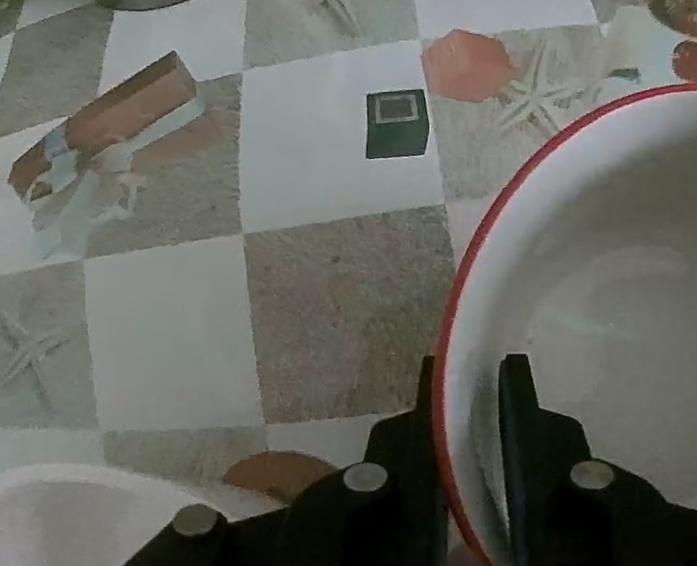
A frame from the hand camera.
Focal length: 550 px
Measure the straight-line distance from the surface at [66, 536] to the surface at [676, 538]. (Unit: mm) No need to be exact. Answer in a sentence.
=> distance from the surface at [66, 536] to the surface at [676, 538] is roughly 211 mm
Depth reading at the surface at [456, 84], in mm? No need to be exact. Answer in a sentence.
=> Relative to the camera, the surface at [456, 84] sits at a depth of 176 mm.
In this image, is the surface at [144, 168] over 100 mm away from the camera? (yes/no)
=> yes
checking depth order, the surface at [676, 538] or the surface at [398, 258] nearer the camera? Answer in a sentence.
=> Depth-wise, of the surface at [676, 538] and the surface at [398, 258], the nearer is the surface at [676, 538].
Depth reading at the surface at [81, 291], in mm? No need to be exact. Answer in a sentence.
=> The camera is separated from the surface at [81, 291] by 191 mm.
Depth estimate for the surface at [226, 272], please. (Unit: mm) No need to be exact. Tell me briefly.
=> The surface at [226, 272] sits 181 mm from the camera.
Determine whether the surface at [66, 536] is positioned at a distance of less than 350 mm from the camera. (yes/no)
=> yes
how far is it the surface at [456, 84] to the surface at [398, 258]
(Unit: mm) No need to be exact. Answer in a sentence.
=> The vector from the surface at [456, 84] to the surface at [398, 258] has a length of 64 mm.
